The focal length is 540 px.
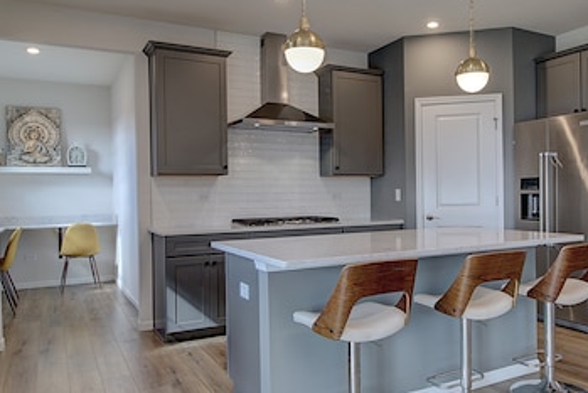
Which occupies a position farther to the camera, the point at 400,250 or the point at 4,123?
the point at 4,123

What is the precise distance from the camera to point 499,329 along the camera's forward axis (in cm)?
336

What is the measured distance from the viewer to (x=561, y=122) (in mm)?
4451

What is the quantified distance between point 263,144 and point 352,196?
3.92 ft

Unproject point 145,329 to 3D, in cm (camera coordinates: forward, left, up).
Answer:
(512, 133, -123)

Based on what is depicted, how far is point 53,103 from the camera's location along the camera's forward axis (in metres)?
7.97

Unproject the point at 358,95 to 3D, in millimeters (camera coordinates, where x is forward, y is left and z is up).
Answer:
(5709, -703, 1073)

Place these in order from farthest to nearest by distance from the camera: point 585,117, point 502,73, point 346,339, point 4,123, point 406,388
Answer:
point 4,123 > point 502,73 > point 585,117 > point 406,388 > point 346,339

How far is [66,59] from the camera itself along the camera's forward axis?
6544mm

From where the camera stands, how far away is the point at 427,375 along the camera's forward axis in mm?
3098

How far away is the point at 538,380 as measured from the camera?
10.6 ft

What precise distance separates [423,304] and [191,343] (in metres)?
2.51

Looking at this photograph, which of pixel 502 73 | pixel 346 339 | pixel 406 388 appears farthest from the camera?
pixel 502 73

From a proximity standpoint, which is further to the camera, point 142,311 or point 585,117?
point 142,311

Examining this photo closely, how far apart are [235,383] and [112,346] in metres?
1.81

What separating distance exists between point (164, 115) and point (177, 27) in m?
0.93

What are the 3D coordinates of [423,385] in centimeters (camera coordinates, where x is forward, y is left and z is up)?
(308, -78, -112)

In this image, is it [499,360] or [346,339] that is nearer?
[346,339]

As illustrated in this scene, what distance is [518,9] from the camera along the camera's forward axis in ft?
15.1

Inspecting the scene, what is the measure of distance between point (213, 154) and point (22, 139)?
12.7ft

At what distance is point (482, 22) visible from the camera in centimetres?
498

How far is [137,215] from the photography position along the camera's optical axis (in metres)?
5.29

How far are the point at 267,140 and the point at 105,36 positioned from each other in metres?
1.74
